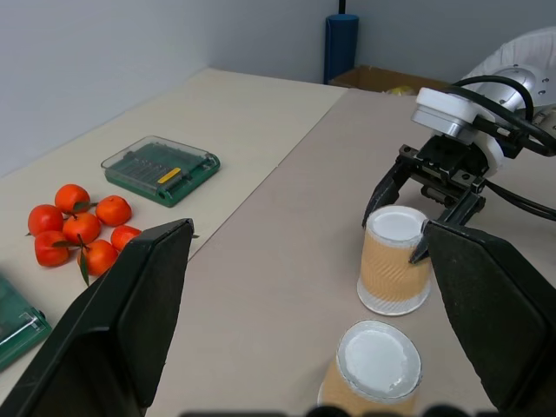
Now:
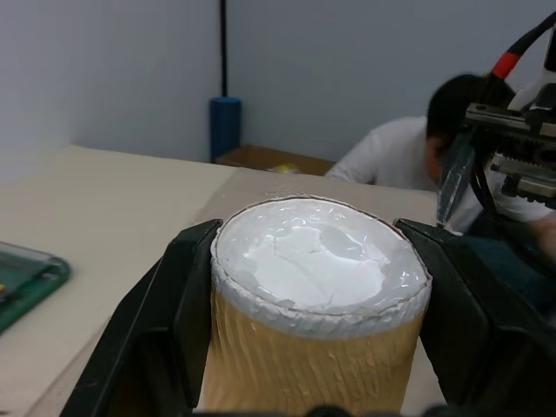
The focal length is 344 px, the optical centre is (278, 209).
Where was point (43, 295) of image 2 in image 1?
[203, 179]
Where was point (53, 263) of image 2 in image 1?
[208, 158]
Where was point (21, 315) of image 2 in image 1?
[192, 190]
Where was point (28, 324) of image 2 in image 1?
[197, 195]
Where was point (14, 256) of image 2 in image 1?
[183, 151]
